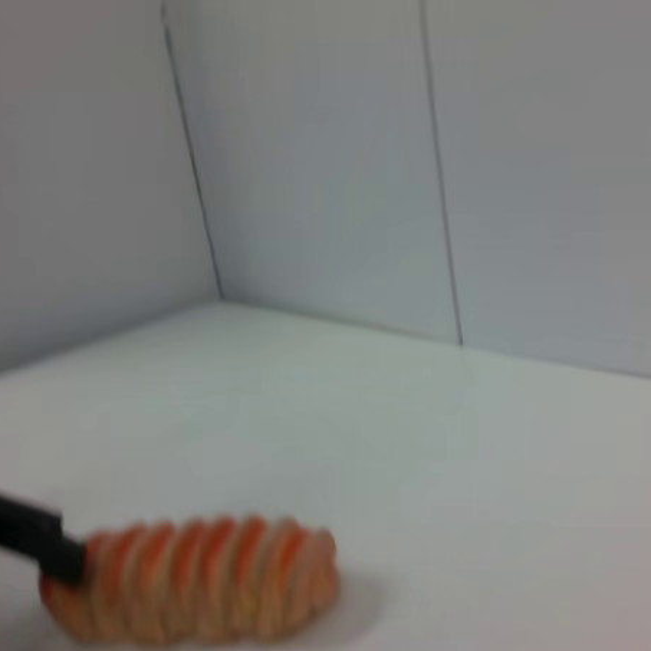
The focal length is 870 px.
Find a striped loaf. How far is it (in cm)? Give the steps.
Location: (219, 581)
Endpoints: (40, 587), (337, 575)
Size in pixels = sqrt((337 - 40)^2 + (587 - 575)^2) = 297 px
True size: about 14.4 cm
Distance from the camera = focal length * true size / size in pixels = 870 * 14.4 / 297 = 42.2 cm
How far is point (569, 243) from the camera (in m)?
0.595
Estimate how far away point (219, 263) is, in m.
1.046
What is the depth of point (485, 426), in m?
0.565
